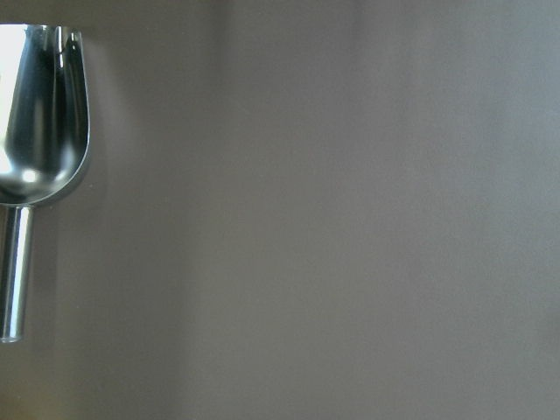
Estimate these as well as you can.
the spot at pixel 261,370 depth (from camera) (metres): 0.34
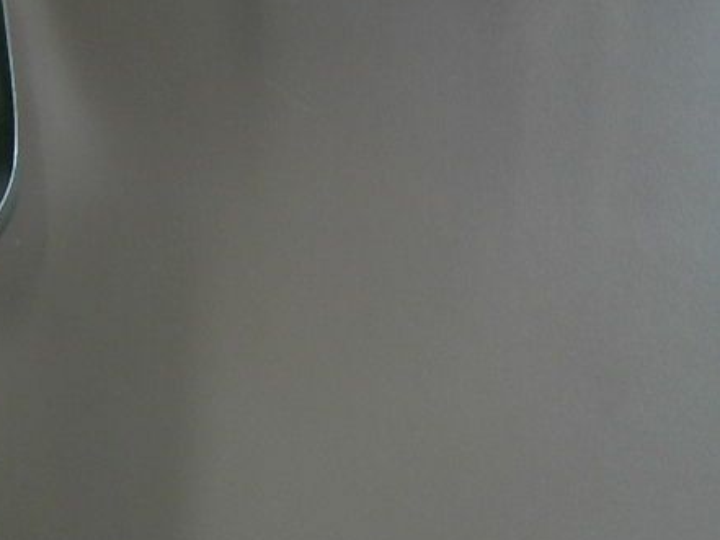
the spot at pixel 151,449 depth (from camera) (metres): 0.34
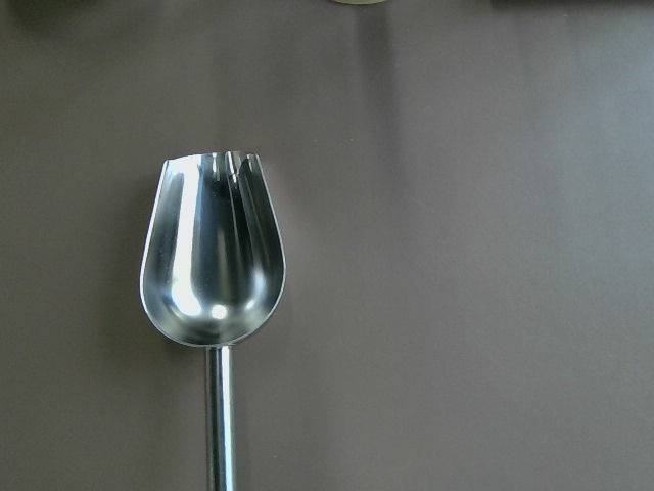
the spot at pixel 436,369 depth (from camera) (metres): 0.34
